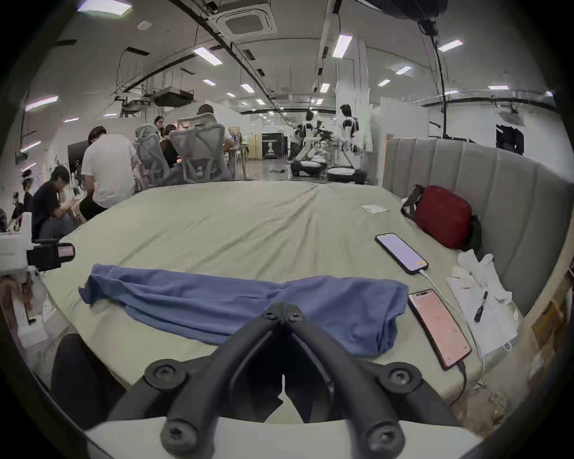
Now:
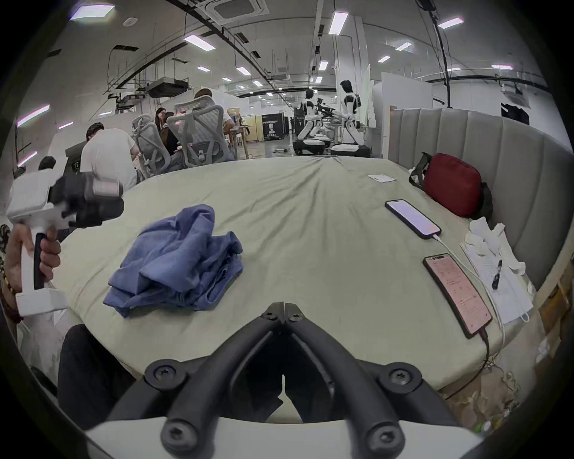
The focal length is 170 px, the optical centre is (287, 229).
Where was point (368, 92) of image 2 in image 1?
[366, 116]
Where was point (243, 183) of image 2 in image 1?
[239, 208]
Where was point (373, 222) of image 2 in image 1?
[362, 257]
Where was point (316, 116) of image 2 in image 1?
[315, 139]
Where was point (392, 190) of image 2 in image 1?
[383, 222]
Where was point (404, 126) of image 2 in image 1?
[399, 155]
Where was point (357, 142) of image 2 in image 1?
[353, 166]
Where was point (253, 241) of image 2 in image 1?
[246, 274]
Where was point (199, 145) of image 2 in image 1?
[199, 162]
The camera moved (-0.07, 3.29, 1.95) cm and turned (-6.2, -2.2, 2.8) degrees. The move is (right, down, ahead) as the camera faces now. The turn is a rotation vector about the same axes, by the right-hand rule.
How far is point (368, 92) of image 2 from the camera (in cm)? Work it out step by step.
In image 1: (366, 116)
Lens distortion: too large to triangulate
Estimated depth: about 254.5 cm
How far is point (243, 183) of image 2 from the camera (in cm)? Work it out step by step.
In image 1: (239, 208)
Lens distortion: small
Without the rotation = (239, 208) rotated by (6.2, 2.2, -2.8) degrees = (244, 192)
Parallax in y = 192 - 183 = 9 px, too small to triangulate
Estimated depth: about 61.7 cm
